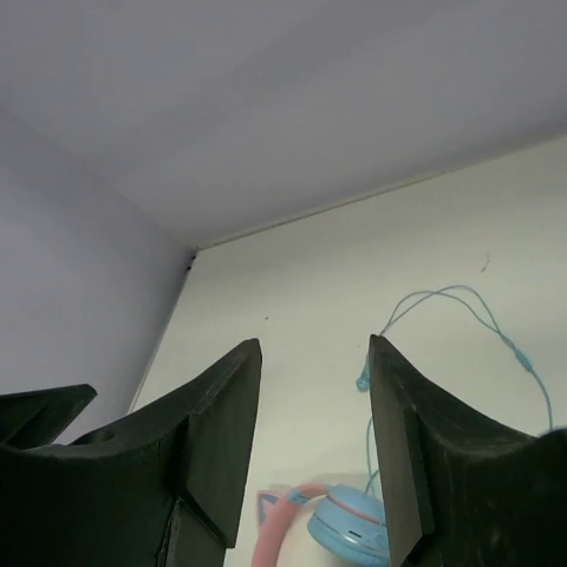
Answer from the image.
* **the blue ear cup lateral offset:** right: 2 cm
